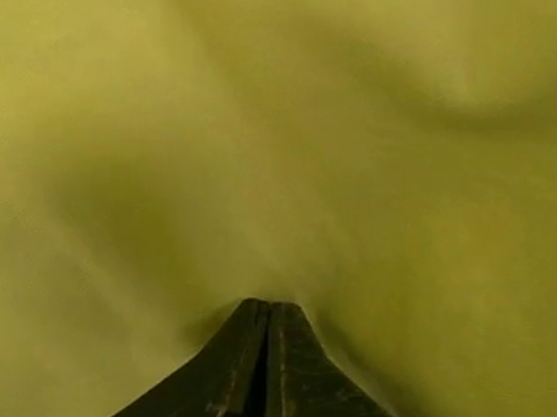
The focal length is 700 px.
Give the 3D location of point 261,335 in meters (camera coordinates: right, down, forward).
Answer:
(-0.003, 0.022, 0.120)

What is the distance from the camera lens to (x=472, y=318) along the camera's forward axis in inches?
5.47

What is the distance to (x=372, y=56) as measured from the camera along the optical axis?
13.0 centimetres

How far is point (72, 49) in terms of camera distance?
12.8 centimetres

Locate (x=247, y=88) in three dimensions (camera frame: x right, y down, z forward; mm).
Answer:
(-6, -23, 133)

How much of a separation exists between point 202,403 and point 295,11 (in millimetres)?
74

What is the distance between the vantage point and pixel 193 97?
0.132m

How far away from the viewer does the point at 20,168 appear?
0.131m

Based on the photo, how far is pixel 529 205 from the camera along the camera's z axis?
13.8 centimetres

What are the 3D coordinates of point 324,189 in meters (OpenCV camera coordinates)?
(0.009, -0.004, 0.139)

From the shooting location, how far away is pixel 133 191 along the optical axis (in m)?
0.135

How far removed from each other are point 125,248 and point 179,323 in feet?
0.063

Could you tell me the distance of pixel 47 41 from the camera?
128mm

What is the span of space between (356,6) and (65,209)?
66mm

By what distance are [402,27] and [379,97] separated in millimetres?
13

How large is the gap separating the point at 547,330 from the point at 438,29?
0.208ft

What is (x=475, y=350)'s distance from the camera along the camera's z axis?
139 millimetres
